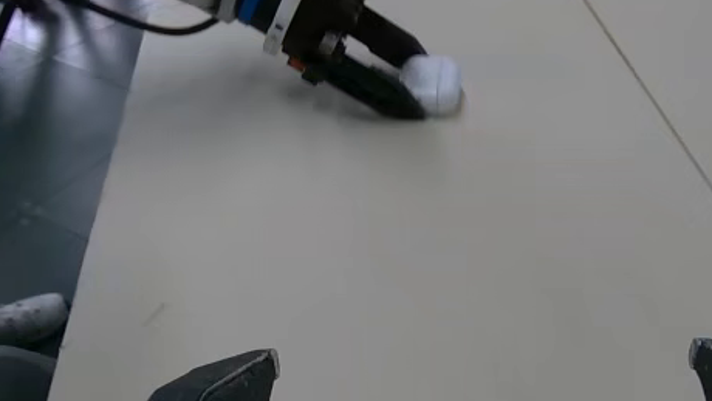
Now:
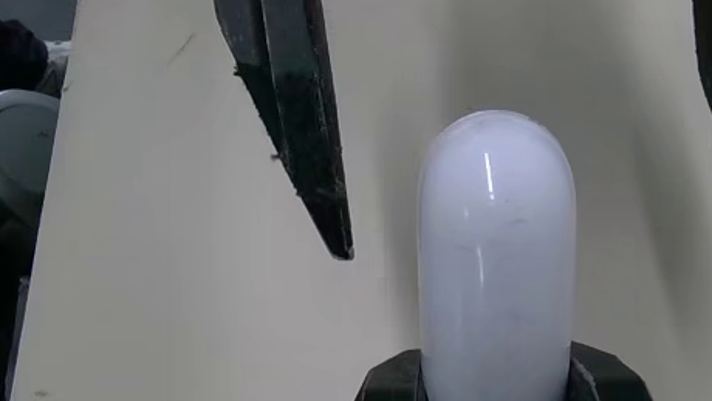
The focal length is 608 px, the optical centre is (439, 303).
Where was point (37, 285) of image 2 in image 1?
out of view
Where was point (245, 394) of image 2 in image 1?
out of view
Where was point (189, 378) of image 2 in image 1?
out of view
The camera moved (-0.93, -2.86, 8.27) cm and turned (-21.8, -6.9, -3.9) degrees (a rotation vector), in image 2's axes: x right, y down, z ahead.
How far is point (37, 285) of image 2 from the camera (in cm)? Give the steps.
Same point in image 1: out of view, so can't triangulate
Depth ~ 20.2 cm
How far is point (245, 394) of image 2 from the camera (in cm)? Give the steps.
Same point in image 1: out of view, so can't triangulate
Depth ~ 18.4 cm
